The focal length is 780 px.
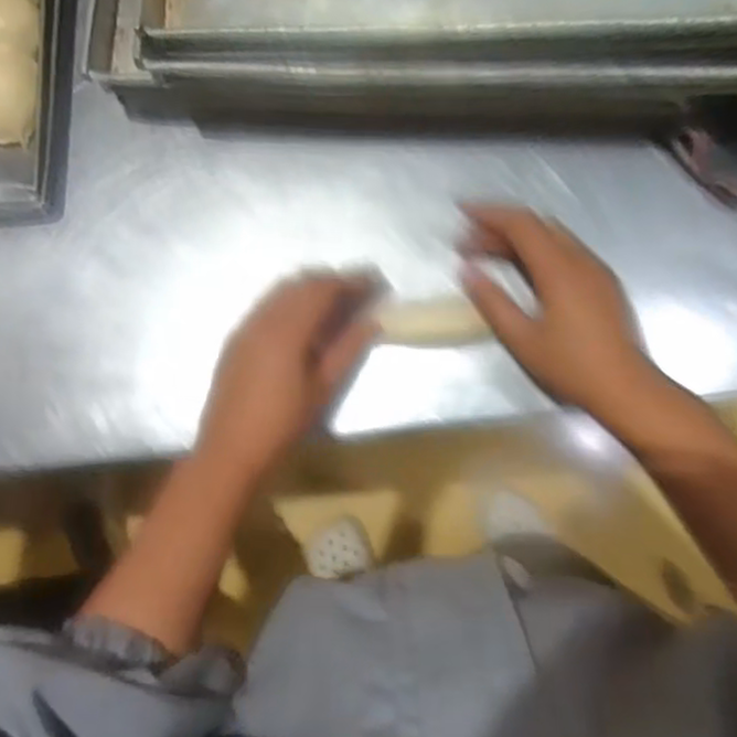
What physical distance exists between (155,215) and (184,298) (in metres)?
0.060

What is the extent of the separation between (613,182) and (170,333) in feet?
1.023

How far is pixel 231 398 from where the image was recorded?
1.454ft

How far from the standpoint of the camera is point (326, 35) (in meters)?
0.452

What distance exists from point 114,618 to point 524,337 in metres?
0.267

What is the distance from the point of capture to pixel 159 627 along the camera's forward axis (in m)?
0.378

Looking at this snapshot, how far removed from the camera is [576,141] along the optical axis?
508 millimetres

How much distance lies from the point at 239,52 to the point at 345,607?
1.061 feet

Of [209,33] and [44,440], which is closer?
[209,33]

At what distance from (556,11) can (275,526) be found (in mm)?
976

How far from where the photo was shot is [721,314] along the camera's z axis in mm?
524

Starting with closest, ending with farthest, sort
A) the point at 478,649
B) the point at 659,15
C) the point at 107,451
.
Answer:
the point at 478,649 → the point at 659,15 → the point at 107,451

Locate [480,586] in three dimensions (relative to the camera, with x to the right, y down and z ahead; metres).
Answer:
(0.040, 0.078, 0.284)

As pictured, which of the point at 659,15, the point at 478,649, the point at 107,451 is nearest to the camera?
the point at 478,649

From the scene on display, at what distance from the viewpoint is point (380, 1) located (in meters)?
0.451

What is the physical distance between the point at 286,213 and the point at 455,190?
4.52 inches

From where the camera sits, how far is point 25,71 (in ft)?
1.696

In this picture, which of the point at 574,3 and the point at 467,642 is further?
the point at 574,3

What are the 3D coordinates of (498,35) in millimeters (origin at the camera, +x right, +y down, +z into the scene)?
(74, -191, 446)

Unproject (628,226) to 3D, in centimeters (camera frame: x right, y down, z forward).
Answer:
(17.3, -9.5, 52.4)

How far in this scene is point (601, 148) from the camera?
1.670ft

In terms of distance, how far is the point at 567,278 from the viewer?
1.430ft

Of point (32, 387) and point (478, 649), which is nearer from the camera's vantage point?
point (478, 649)
